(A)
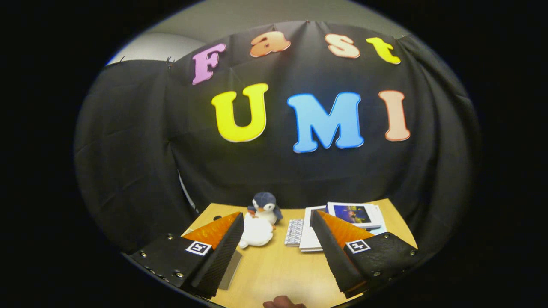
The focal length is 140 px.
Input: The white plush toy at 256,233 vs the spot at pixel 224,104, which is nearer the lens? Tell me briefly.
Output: The white plush toy at 256,233 is the nearer one.
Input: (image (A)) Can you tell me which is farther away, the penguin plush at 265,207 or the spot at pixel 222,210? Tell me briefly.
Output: I'd go with the spot at pixel 222,210.
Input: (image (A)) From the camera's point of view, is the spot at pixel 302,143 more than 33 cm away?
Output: yes
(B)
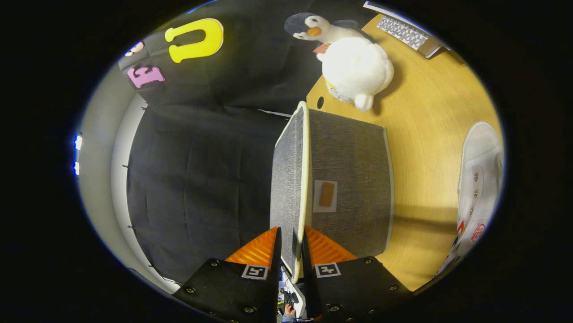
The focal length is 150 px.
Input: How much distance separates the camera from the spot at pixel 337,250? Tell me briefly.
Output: Its depth is about 8.9 cm.
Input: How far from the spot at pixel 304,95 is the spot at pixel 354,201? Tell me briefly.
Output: It's about 79.9 cm.
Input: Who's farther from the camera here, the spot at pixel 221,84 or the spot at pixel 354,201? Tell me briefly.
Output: It's the spot at pixel 221,84.
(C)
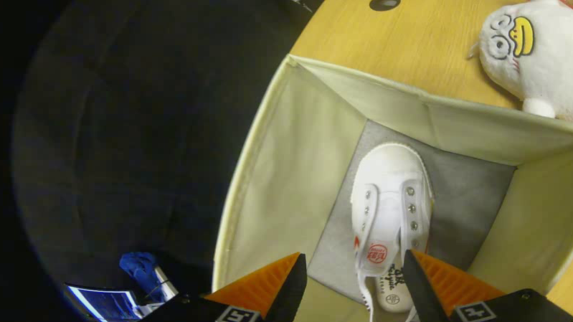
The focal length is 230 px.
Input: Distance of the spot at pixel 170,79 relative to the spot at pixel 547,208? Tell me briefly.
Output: It comes to 83.4 cm.
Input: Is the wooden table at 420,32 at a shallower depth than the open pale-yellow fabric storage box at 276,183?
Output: no
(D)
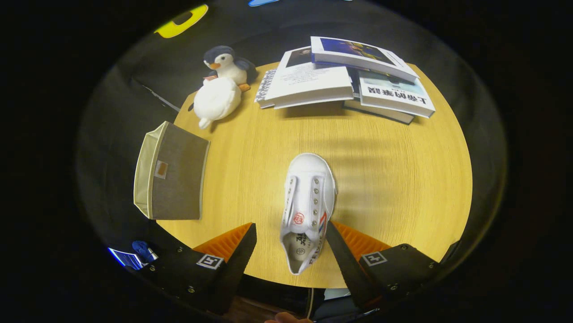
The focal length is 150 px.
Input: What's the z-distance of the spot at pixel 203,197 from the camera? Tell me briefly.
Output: Looks like 36.2 cm.
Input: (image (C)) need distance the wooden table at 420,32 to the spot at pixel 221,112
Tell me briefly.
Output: That's roughly 66.9 cm.
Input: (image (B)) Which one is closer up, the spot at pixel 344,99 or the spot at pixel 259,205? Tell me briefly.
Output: Looks like the spot at pixel 344,99.
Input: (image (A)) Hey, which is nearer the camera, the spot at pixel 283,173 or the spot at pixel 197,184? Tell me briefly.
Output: That's the spot at pixel 283,173.
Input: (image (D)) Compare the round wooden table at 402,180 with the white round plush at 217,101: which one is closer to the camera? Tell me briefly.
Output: Going with the round wooden table.
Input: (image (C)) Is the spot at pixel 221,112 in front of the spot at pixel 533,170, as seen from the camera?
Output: no
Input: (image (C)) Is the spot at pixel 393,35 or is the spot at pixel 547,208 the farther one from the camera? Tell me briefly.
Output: I'd go with the spot at pixel 393,35.
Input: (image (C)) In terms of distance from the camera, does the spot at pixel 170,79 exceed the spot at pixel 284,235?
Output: yes
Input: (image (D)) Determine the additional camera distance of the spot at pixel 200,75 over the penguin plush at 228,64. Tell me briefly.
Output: About 20.3 cm.
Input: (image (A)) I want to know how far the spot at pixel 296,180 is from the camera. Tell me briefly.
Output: The spot at pixel 296,180 sits about 71.9 cm away.
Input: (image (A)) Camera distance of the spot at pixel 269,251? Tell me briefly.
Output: Around 46.2 cm.
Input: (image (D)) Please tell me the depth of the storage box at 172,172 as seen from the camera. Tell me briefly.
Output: Maybe 26.9 cm.
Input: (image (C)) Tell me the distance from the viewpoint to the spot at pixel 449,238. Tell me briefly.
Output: Around 21.3 cm.
